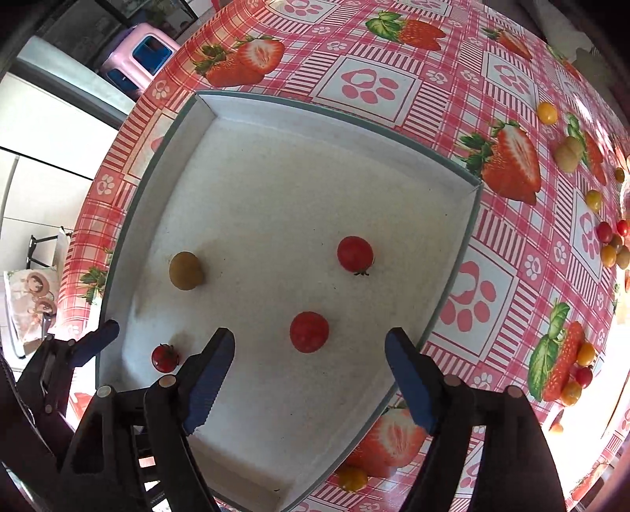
The camera is separated from the surface at (312, 417) by 14.2 cm.
The range from the camera to the surface at (268, 285) is 15.0 cm.
The estimated distance from the surface at (278, 236) to the surface at (133, 207) is 11.5 cm.
The vector from the surface at (187, 247) to the surface at (268, 285) has a length of 7.1 cm.
Depth-wise, of the surface at (489, 215) and the surface at (187, 247), the nearer is the surface at (489, 215).
The distance between the camera and the surface at (133, 207) comes out to 14.1 cm.
Between the surface at (129, 379) and the surface at (278, 236), the more distant from the lens is the surface at (129, 379).
A string stretched from the surface at (312, 417) to the surface at (129, 379) would measure 18.5 cm.
